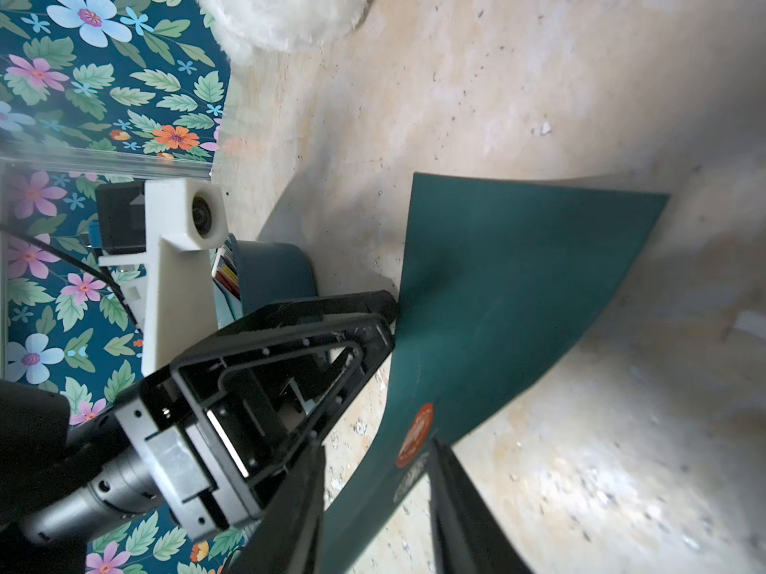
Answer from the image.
Prompt: In standard image coordinates, where y grows downward, which of the white plush @ (267, 25) or the green envelope @ (520, 254) has the smaller y value?
(1) the green envelope (2) the white plush
Response: 2

Prompt: In a frame centered on the green envelope @ (520, 254) with image x pointing right, is the x coordinate of the white plush @ (267, 25) positive or negative?
(1) positive (2) negative
Response: 2

Prompt: Cropping in from just one edge, from which edge, top or bottom, would the green envelope @ (520, 254) survive longer than the white plush @ (267, 25)?
(1) top (2) bottom
Response: 1

Prompt: From the camera's view, which side of the white plush @ (267, 25) faces away from the green envelope @ (520, 254), right or left, so a sideways reach there won't hit the green envelope @ (520, 254)?
(1) left (2) right
Response: 1

